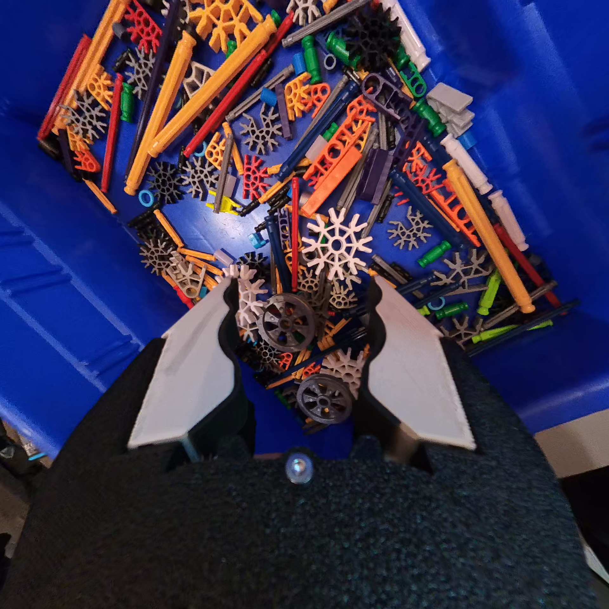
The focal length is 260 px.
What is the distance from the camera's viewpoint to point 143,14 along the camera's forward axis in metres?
0.125

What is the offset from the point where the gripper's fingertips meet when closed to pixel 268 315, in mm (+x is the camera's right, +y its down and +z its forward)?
(-23, 22, 11)

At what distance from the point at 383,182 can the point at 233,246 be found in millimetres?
93

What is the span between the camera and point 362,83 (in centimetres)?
11.5

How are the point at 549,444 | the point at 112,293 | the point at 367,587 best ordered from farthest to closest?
the point at 549,444 → the point at 112,293 → the point at 367,587

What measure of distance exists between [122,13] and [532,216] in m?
0.220

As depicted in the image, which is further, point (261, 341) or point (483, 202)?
point (261, 341)

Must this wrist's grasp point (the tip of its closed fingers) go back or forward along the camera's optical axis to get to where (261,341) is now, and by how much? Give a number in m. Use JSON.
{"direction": "forward", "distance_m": 0.026}

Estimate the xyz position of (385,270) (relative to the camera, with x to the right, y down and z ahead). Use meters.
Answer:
(0.047, -0.020, 0.147)

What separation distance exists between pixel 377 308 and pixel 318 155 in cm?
8.4

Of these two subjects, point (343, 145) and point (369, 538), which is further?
point (343, 145)

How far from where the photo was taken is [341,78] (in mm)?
120

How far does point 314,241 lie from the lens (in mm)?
138

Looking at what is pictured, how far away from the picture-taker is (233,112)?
132 mm

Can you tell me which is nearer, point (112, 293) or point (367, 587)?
point (367, 587)

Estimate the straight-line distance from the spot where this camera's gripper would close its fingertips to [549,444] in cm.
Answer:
20.2

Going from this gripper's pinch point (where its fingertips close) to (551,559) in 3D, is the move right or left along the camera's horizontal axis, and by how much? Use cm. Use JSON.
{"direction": "right", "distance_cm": 4.1}

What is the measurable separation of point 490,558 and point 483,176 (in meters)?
0.140

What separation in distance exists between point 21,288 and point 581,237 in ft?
0.774

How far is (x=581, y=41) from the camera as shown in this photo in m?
0.066

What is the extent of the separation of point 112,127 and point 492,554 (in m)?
0.221

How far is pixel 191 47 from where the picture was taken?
0.120 metres

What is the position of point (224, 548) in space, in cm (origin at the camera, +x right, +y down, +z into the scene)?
(-1.3, 3.9, 4.1)

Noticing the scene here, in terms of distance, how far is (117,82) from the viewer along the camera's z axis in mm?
135

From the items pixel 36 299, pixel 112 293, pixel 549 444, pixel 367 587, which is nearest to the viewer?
pixel 367 587

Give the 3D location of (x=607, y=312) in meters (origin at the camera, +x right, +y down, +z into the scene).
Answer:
(0.138, 0.004, 0.116)

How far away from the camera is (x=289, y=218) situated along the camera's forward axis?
0.143 metres
